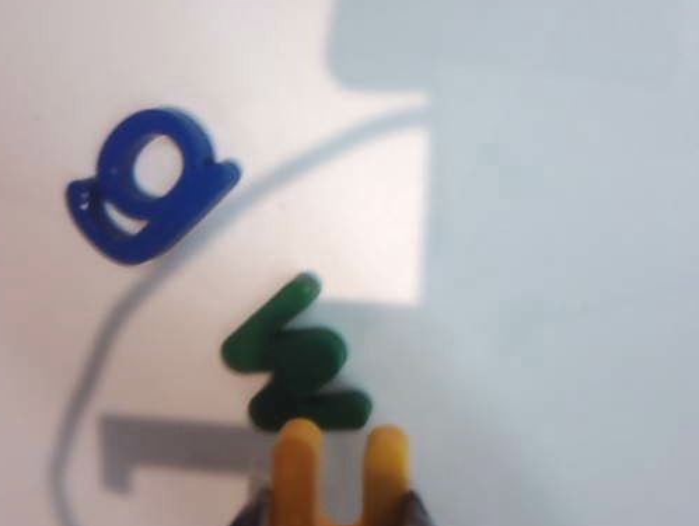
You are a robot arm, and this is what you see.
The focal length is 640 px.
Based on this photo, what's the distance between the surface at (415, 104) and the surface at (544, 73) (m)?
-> 0.023 m
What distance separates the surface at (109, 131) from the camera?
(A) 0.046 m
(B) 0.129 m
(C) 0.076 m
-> B
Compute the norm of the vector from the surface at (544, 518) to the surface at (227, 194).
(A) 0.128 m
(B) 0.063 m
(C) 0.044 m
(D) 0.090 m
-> D
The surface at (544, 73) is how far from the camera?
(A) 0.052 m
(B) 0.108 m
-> B
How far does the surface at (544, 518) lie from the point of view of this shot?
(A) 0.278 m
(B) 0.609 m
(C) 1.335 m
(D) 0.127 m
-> D
